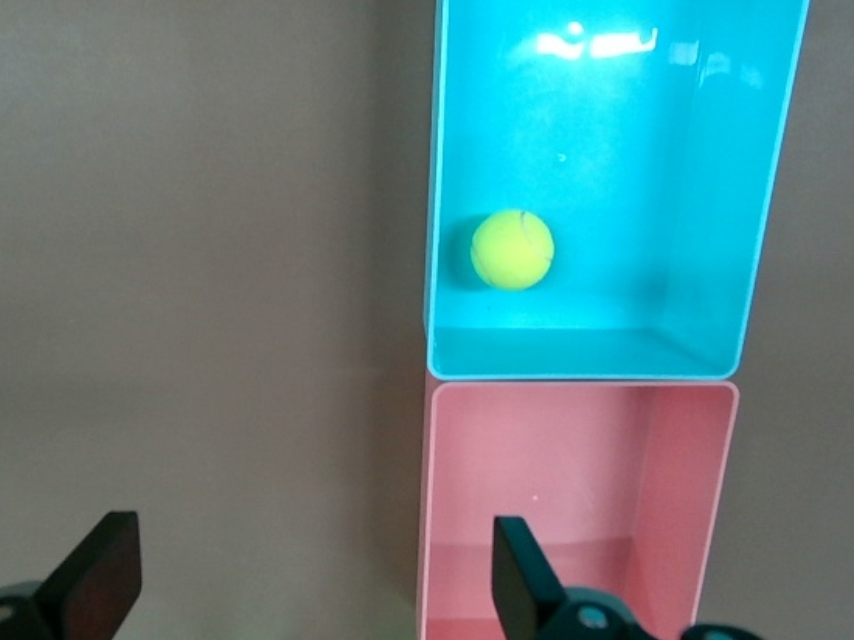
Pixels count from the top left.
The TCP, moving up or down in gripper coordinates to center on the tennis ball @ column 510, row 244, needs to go 2.9 inches up.
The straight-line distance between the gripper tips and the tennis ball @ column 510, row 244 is 13.8 inches.
